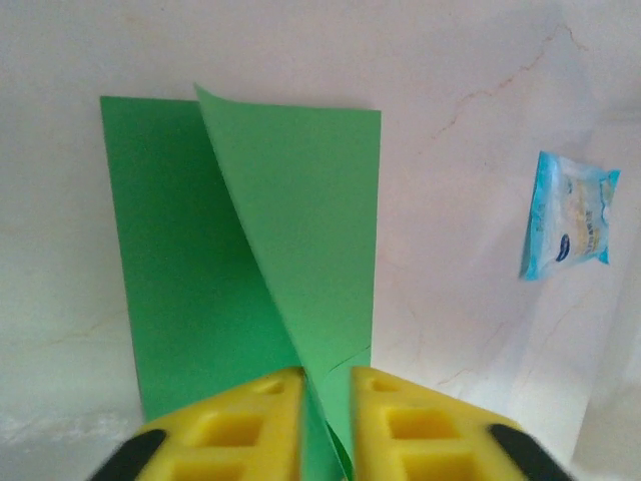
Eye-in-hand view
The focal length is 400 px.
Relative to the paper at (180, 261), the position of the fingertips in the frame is lower.
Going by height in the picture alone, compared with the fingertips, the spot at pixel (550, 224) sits higher.
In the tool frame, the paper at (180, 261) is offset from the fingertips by 41 mm left, 19 mm up and 26 mm forward.
